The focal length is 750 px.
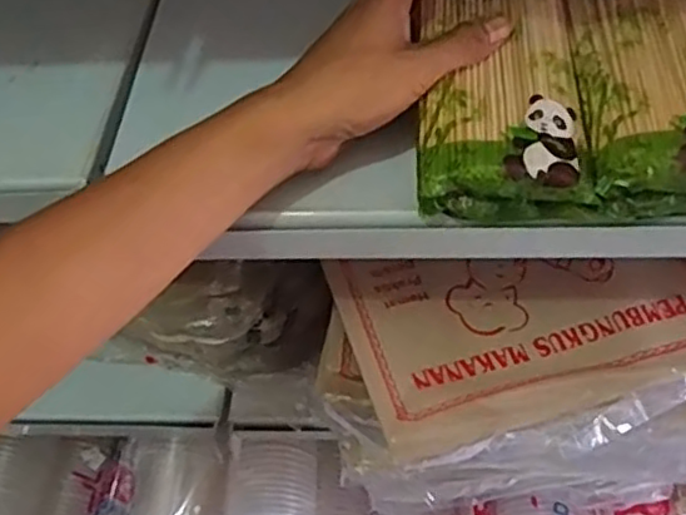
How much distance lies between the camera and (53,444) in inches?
34.00

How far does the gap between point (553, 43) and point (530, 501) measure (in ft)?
1.453

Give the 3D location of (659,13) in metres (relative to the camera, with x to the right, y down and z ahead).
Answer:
(0.178, -0.135, 0.427)

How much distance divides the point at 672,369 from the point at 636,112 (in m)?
0.195

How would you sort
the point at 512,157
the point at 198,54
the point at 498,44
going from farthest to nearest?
the point at 198,54
the point at 498,44
the point at 512,157

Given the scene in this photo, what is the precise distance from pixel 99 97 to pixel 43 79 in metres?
0.045

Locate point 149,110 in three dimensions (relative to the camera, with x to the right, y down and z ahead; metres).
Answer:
(-0.119, -0.088, 0.483)

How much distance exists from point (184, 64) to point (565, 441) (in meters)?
0.344

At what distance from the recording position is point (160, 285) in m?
0.379

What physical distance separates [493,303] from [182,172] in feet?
0.872

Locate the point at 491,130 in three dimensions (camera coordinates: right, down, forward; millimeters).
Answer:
(77, -63, 388)

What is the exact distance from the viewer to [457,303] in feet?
1.774

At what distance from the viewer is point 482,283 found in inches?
21.58

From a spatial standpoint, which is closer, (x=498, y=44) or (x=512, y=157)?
(x=512, y=157)

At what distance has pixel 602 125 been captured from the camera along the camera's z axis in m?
0.385

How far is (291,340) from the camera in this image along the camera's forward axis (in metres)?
0.686

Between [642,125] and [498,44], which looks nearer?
[642,125]

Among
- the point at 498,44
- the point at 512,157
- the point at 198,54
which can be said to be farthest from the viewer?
the point at 198,54

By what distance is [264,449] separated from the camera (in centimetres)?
74.1

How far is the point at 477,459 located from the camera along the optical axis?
461mm

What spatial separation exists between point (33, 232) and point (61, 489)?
65.3 centimetres

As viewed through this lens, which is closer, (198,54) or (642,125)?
(642,125)

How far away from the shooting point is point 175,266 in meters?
0.379
